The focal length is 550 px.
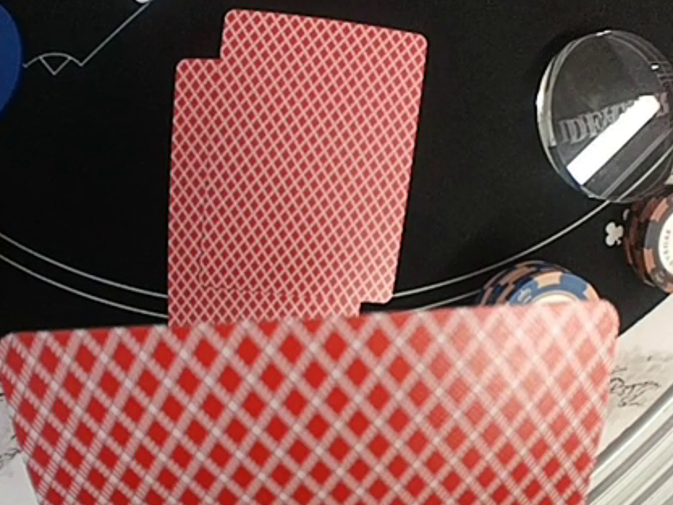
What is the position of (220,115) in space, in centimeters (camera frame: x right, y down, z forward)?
(-3.5, -4.2, 16.2)

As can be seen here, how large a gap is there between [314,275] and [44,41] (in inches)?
4.65

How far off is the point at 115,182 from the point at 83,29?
2.00 inches

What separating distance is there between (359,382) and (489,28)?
15.0 centimetres

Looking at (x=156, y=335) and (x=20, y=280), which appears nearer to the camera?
(x=156, y=335)

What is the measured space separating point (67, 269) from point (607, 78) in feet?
0.633

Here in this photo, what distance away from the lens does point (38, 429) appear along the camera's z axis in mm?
50

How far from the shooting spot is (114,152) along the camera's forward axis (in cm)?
16.1

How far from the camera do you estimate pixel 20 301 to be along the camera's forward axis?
0.546ft

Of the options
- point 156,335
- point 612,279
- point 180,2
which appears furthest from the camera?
point 612,279

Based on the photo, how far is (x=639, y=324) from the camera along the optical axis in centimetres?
19.6

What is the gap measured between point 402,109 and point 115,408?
0.139 meters

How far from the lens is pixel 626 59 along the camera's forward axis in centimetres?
16.5

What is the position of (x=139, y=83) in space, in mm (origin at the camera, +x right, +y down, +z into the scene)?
(-60, -53, 157)

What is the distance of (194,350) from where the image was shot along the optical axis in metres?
0.051

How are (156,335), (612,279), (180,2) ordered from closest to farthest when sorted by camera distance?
(156,335)
(180,2)
(612,279)

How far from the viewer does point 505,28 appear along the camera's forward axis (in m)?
0.165

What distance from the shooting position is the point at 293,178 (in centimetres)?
16.8

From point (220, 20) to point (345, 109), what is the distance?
0.048 metres

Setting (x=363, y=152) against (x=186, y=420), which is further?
(x=363, y=152)

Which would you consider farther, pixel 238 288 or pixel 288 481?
pixel 238 288

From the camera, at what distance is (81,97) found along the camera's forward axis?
15.6 centimetres

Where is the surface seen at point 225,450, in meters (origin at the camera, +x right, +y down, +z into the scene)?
(-0.011, 0.020, 0.052)
